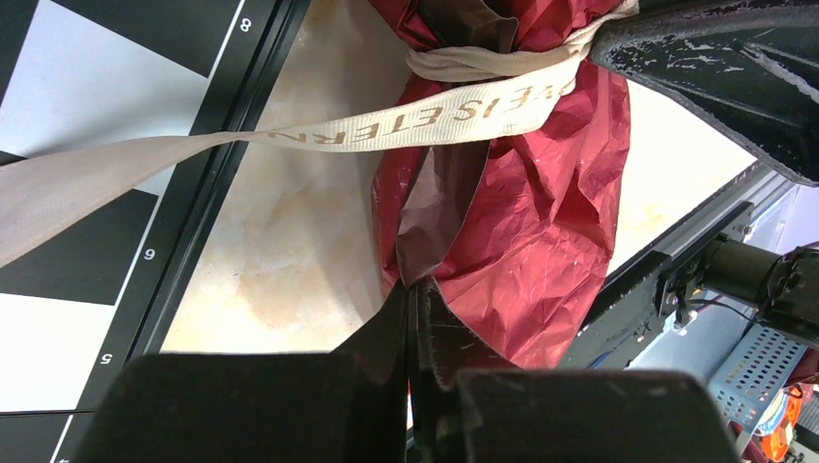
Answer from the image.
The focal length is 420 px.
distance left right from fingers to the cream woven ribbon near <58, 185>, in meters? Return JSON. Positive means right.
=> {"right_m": -0.088}
